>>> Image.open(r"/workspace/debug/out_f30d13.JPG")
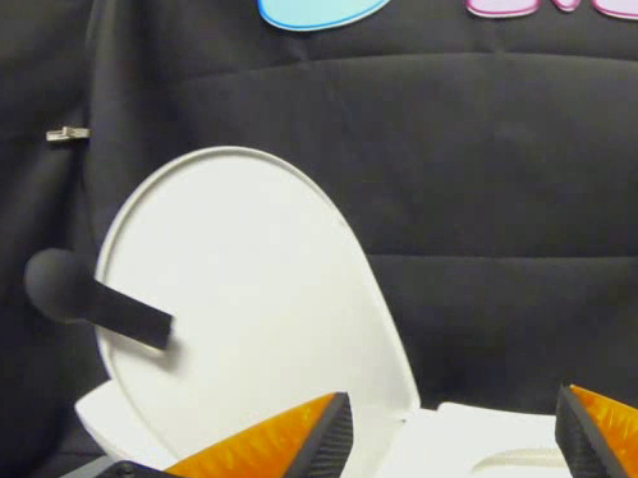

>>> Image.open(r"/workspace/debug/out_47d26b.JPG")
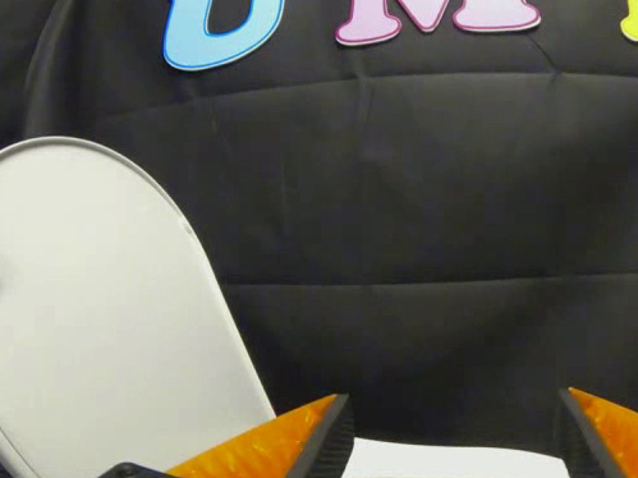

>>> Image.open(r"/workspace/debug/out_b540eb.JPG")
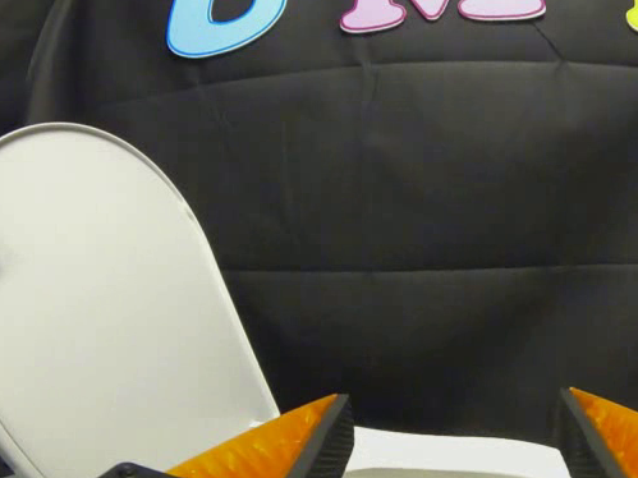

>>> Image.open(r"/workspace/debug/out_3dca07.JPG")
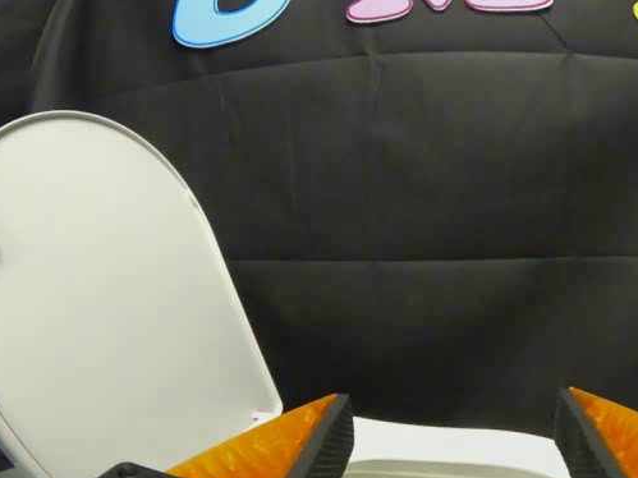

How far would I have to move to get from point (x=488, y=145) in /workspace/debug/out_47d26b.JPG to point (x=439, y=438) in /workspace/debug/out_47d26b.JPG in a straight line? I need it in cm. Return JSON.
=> {"estimate_cm": 61}
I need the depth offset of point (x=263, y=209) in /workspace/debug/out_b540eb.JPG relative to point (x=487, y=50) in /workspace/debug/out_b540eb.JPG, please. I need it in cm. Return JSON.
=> {"estimate_cm": 15}
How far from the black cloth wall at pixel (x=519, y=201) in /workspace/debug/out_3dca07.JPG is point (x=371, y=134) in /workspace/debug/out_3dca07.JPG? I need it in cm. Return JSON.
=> {"estimate_cm": 27}
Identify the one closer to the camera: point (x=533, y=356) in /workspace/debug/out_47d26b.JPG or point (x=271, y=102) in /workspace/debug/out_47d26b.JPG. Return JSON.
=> {"estimate": "point (x=533, y=356) in /workspace/debug/out_47d26b.JPG"}
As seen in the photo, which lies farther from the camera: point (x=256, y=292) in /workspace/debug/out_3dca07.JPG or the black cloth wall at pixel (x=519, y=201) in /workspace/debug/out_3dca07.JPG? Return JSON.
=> {"estimate": "point (x=256, y=292) in /workspace/debug/out_3dca07.JPG"}
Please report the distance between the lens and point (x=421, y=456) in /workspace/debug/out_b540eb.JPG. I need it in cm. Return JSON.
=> {"estimate_cm": 38}
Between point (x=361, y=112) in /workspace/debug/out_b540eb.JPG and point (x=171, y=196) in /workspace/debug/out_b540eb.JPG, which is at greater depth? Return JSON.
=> {"estimate": "point (x=361, y=112) in /workspace/debug/out_b540eb.JPG"}
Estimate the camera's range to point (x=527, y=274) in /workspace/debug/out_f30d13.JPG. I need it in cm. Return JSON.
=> {"estimate_cm": 66}
